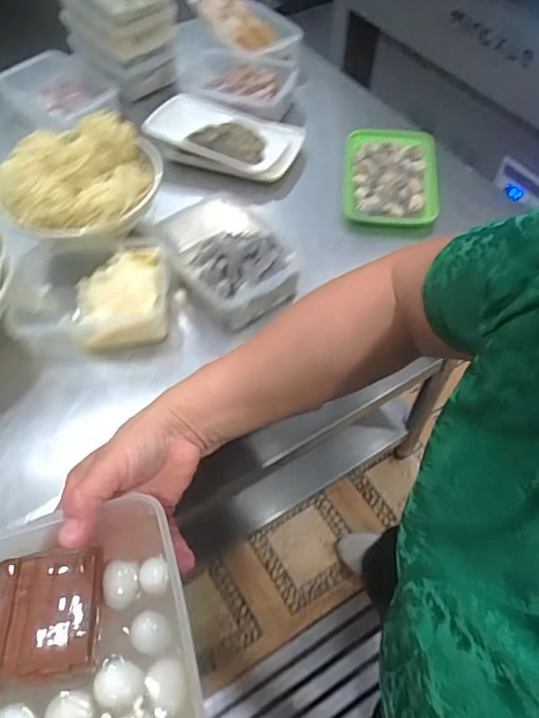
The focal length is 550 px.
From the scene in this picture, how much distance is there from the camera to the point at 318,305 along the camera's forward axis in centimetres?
39.7

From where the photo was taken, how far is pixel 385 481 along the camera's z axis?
53.12 inches

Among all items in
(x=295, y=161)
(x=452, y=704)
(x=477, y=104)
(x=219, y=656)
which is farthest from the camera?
(x=477, y=104)

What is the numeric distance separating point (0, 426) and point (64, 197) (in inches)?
10.92

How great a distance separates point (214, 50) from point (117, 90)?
7.05 inches

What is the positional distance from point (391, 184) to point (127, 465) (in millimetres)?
611

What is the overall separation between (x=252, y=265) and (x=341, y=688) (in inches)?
36.77

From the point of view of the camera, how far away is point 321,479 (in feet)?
3.867

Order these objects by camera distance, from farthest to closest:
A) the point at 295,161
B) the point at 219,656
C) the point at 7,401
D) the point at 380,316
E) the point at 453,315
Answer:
the point at 219,656
the point at 295,161
the point at 7,401
the point at 380,316
the point at 453,315

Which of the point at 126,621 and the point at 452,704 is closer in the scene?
the point at 452,704

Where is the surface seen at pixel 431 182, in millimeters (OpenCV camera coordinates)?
(238, -260, 804)

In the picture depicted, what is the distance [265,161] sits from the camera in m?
0.837

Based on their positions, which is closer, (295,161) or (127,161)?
(127,161)

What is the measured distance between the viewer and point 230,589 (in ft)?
3.992

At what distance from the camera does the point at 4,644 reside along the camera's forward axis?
329 mm

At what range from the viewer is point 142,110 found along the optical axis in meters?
0.955

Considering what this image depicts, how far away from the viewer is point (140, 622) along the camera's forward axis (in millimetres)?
343

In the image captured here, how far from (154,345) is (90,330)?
77 mm

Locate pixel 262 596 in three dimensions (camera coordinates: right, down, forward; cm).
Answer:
(-1.5, 52.8, 121.5)

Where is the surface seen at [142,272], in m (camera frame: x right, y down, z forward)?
(-0.153, -0.104, 0.657)

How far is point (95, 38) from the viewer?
0.911 meters

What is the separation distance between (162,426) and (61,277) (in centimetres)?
41.5

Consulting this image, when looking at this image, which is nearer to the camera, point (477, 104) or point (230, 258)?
point (230, 258)
